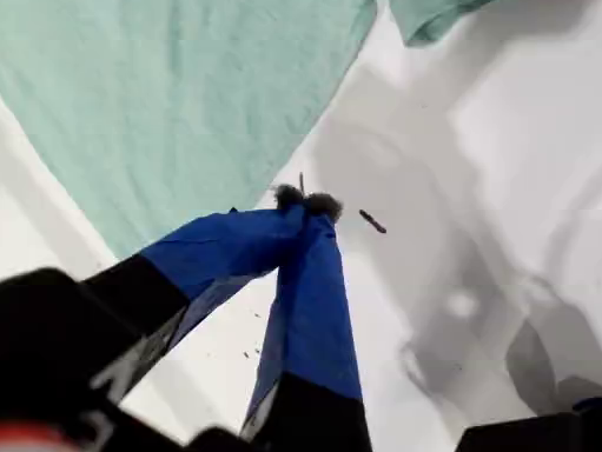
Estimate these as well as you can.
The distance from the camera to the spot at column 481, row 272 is two hundred forty millimetres.
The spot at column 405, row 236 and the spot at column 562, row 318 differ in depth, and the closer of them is the spot at column 562, row 318.
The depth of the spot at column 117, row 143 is three hundred thirty-six millimetres.
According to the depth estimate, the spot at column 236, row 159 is two hundred ninety-seven millimetres from the camera.
